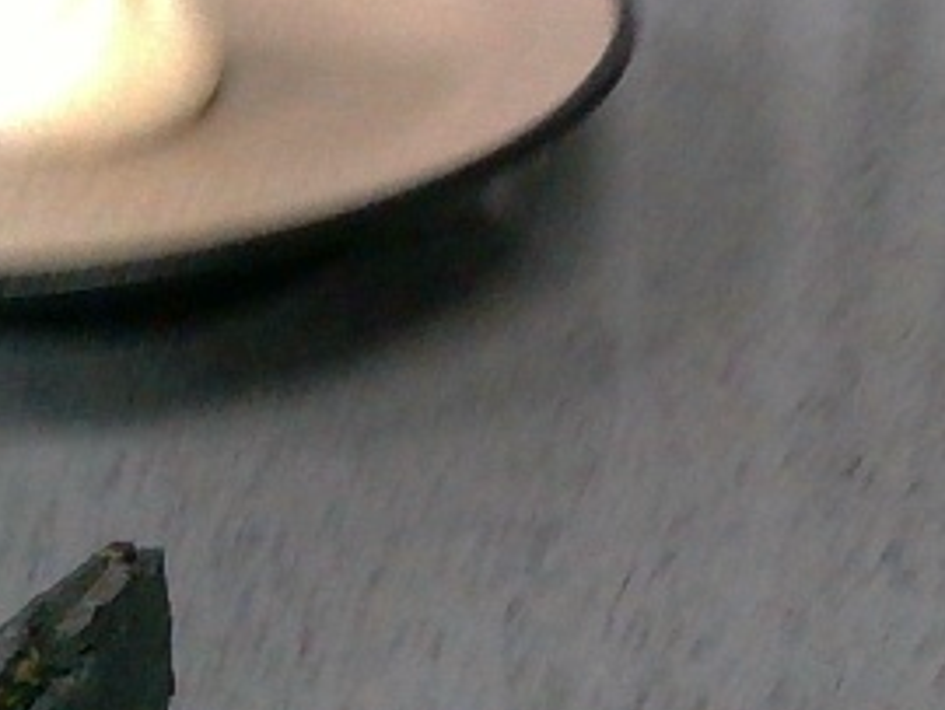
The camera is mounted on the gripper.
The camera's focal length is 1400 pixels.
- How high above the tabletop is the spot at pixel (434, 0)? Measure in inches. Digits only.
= 1.3
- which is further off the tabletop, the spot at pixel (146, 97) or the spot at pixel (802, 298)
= spot at pixel (146, 97)
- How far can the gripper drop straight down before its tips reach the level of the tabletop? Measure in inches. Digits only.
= 3.3
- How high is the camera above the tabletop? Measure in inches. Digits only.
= 6.2
